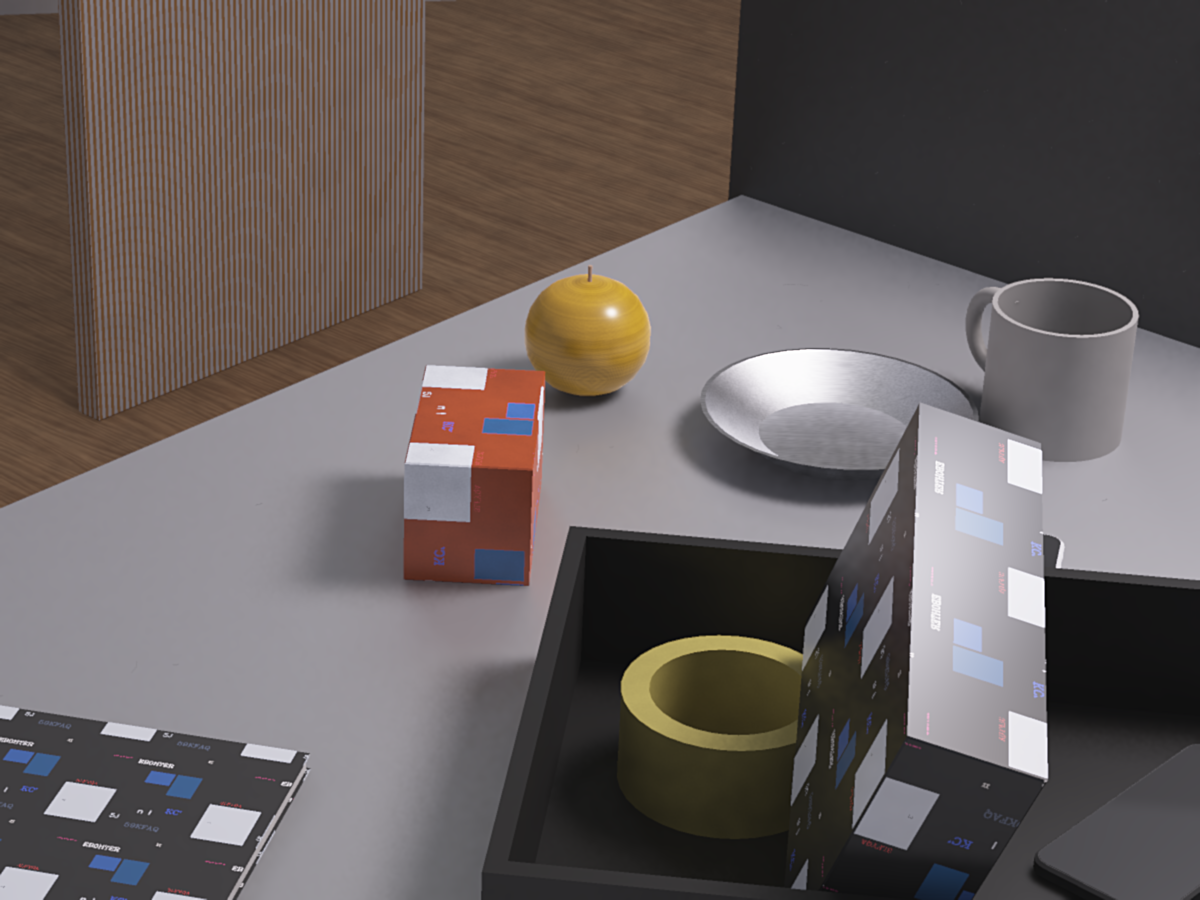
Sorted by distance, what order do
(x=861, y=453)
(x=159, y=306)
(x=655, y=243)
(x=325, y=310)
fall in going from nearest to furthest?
1. (x=861, y=453)
2. (x=655, y=243)
3. (x=159, y=306)
4. (x=325, y=310)

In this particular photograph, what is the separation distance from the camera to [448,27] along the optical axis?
4.708 metres

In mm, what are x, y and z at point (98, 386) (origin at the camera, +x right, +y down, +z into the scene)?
(-594, -75, 3305)

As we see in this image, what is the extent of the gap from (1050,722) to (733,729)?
0.525 ft

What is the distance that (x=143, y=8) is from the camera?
3168mm

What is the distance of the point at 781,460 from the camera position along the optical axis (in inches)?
62.57

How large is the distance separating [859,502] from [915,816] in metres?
0.502

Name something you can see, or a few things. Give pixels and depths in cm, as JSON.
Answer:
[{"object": "plate", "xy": [826, 407], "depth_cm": 169.3}, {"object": "box", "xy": [474, 476], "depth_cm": 146.2}]

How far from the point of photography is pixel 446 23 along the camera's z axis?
15.509 ft

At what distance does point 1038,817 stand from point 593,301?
0.491 m

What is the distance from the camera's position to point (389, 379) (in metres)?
1.714

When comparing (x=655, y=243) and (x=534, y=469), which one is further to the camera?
(x=655, y=243)

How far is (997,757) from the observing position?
108.6 cm

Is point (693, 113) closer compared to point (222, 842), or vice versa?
point (222, 842)

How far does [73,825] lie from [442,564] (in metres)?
0.294

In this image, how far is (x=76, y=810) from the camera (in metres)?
1.271

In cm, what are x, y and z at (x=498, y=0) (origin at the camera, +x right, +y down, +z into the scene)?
(-17.7, -78.2, 485.2)

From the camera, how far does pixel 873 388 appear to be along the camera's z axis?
1.704 meters
